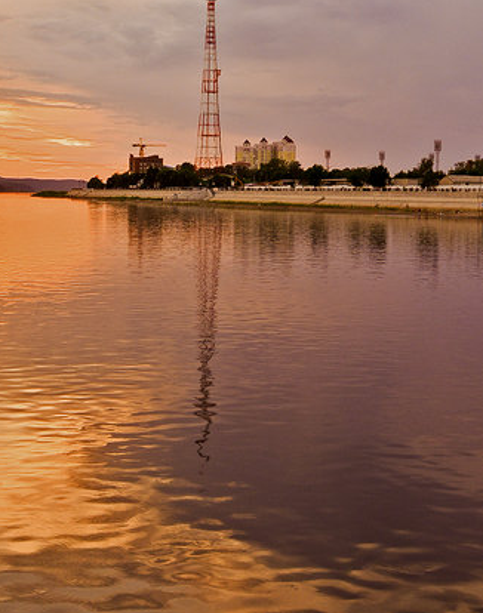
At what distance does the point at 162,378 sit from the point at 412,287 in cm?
2159

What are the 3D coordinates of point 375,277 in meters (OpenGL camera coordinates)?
(7.14, 1.52, -43.94)

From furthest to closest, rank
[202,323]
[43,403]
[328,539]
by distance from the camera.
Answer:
[202,323] → [43,403] → [328,539]

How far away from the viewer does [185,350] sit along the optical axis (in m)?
24.2

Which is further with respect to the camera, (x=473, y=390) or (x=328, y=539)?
(x=473, y=390)

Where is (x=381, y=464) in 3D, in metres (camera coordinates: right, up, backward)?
(2.43, -2.73, -14.34)

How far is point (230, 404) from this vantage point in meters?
18.2

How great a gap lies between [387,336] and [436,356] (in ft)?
10.3

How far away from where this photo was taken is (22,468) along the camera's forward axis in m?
13.8

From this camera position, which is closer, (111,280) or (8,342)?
(8,342)

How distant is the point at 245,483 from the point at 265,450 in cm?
175

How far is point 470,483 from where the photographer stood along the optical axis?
1338cm

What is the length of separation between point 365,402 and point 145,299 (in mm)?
17613

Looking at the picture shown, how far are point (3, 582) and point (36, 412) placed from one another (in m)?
7.60

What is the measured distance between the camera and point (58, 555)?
10.6 metres

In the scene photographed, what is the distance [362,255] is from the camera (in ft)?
192

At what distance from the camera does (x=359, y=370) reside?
71.0 feet

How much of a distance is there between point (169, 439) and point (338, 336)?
11628 millimetres

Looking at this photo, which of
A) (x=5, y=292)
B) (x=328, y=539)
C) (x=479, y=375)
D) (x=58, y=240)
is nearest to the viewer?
(x=328, y=539)

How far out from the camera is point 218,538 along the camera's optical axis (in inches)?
440

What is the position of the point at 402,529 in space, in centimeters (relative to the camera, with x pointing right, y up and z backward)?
(223, -309, -1146)

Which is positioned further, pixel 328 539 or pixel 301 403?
pixel 301 403

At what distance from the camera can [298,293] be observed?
3675cm
